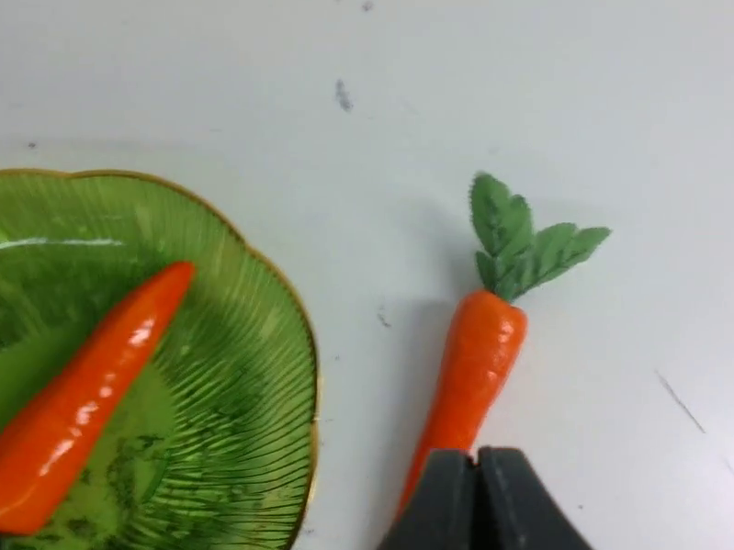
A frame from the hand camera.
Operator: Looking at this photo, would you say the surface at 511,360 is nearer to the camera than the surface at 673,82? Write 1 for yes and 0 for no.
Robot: 1
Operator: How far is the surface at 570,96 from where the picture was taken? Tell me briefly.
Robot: It's 19.3 in away.
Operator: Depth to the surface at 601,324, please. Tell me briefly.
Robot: Looks like 17.5 in.
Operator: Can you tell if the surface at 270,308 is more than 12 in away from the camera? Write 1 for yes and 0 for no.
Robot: 1
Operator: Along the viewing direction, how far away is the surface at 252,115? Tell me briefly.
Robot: The camera is 19.0 in from the surface at 252,115.
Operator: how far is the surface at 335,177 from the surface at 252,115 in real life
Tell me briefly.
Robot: Straight line: 2.4 in.
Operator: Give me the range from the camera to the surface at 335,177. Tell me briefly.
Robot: It's 18.6 in away.
